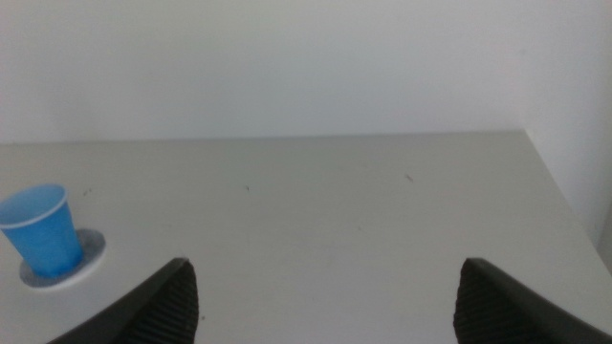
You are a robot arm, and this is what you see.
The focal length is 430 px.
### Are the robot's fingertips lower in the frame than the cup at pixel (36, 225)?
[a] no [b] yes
[b] yes

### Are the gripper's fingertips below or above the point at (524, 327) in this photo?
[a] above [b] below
[a] above

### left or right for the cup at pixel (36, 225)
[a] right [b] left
[b] left

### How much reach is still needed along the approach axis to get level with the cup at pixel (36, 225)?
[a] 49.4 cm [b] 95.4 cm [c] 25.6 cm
[c] 25.6 cm

